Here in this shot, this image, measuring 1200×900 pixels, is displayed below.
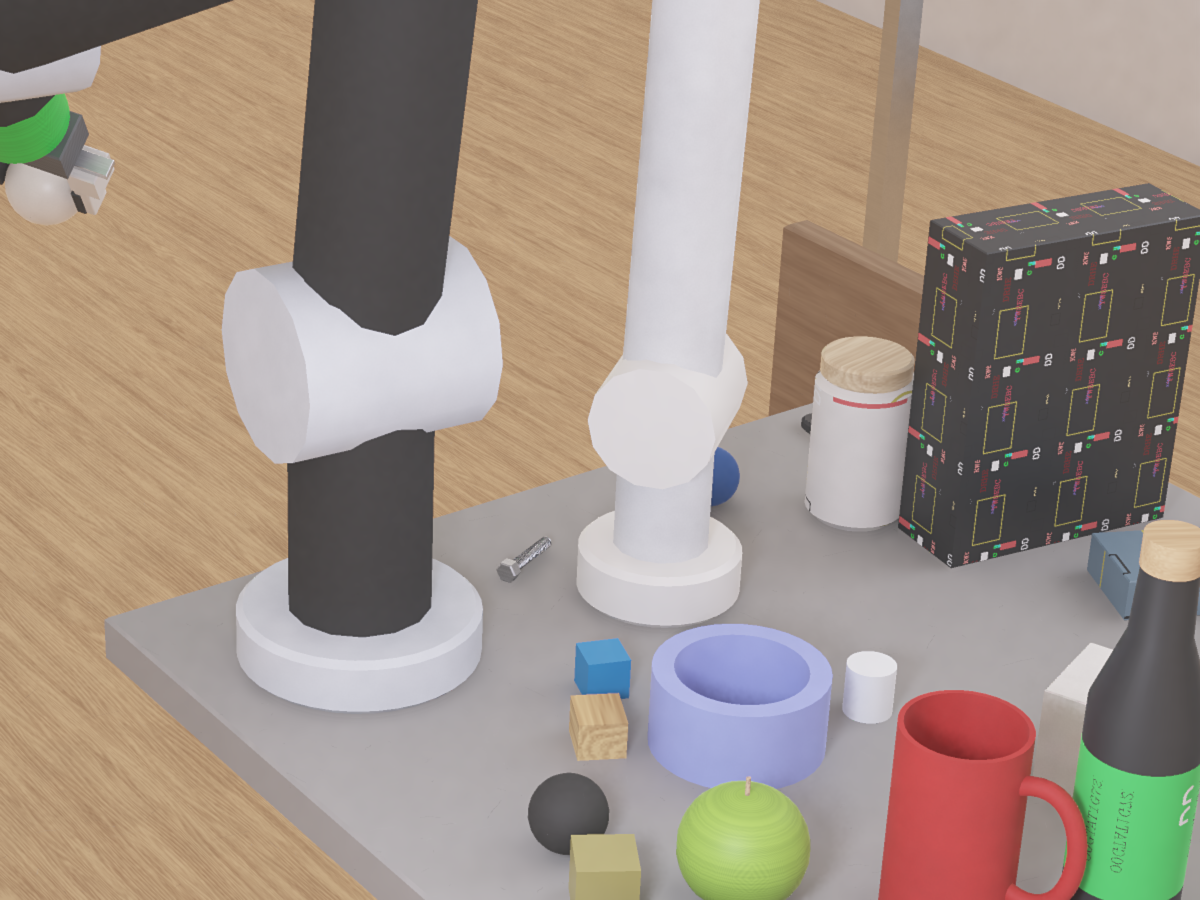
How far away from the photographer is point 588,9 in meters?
5.790

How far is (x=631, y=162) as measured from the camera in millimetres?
4957

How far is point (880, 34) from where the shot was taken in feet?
18.770

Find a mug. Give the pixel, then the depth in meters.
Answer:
[967,802], 1.321 meters

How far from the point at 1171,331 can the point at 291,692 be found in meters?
0.612

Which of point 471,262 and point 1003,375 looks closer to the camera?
point 471,262

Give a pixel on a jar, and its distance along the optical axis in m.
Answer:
(859, 433), 1.728 m

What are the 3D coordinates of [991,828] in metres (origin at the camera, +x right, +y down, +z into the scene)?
(0.192, 0.186, 1.330)

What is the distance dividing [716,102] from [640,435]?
20.6 cm

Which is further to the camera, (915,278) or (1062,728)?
(915,278)

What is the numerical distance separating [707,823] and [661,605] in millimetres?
288

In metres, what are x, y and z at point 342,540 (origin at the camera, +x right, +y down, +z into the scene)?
(-0.144, 0.051, 1.521)

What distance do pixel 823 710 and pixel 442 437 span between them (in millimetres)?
2437

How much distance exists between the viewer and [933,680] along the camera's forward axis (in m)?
1.600

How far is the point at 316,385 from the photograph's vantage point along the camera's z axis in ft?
4.732

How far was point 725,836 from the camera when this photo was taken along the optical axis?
1352mm

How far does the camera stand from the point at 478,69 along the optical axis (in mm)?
5397

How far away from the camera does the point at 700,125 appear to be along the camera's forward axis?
4.978 ft

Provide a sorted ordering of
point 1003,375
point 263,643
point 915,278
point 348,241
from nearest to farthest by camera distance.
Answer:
point 348,241, point 263,643, point 1003,375, point 915,278
